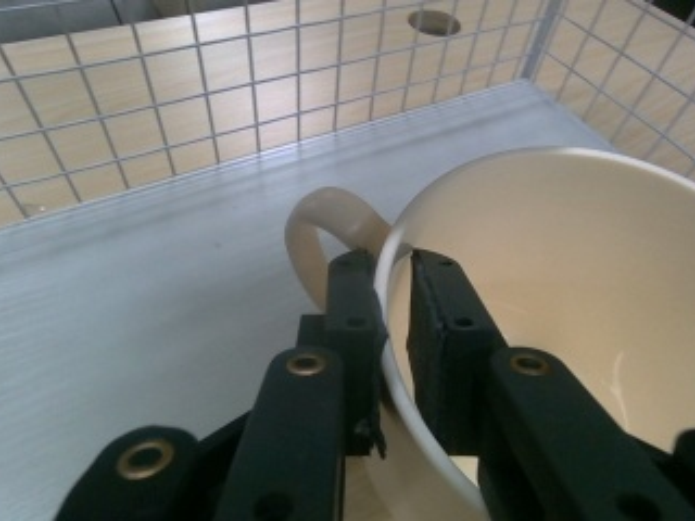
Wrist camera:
- what depth is the mug seen at x=578, y=302 at
A rough figure will do.
- 18 cm
- Using depth, how far is the mug seen at x=578, y=302 from the point at x=441, y=137? A rough figure will do.
- 16 cm
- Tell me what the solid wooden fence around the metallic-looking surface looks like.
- The fence isn't solid wood; it's an open wire grid.
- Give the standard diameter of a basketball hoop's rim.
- 18 inches (about 46 cm)
- How far does the point at x=635, y=174 lie from the point of view of this shot? A rough figure will do.
- 14 cm
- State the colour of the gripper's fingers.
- The gripper's fingers are black.
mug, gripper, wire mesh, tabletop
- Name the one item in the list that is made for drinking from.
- Mug
- Depth reading at the point at x=14, y=272? A rough figure will do.
- 22 cm
